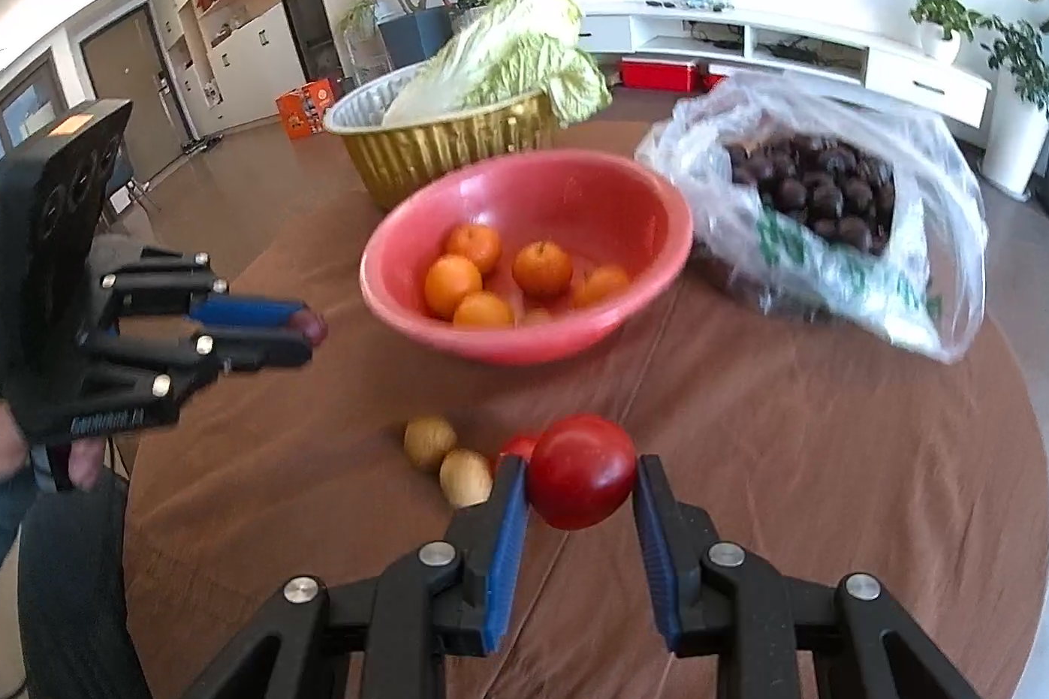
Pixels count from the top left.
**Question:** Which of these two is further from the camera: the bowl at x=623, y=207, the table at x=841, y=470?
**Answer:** bowl

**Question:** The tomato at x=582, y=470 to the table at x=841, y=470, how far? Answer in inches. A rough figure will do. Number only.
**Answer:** 6

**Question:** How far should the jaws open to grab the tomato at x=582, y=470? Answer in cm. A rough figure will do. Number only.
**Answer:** 3

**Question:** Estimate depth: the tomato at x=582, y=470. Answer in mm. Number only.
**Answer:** 107

